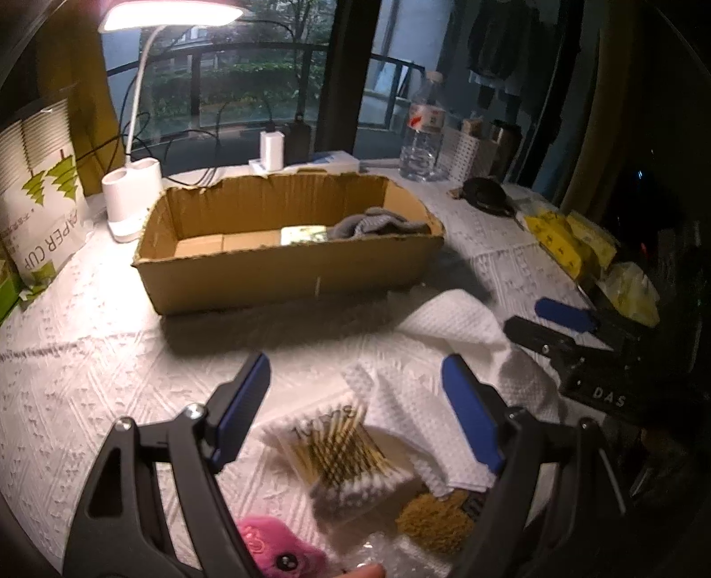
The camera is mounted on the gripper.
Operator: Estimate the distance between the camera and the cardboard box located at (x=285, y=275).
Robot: Around 20.1 cm
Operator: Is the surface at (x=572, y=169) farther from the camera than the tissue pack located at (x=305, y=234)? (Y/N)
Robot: Y
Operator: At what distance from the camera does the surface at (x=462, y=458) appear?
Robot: Around 12.2 cm
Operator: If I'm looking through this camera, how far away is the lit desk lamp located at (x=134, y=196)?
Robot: Around 25.7 cm
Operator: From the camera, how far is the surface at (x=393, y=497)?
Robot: Around 12.3 cm
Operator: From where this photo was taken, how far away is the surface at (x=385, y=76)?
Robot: Around 173.2 cm
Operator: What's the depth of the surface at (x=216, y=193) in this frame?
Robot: Around 24.8 cm
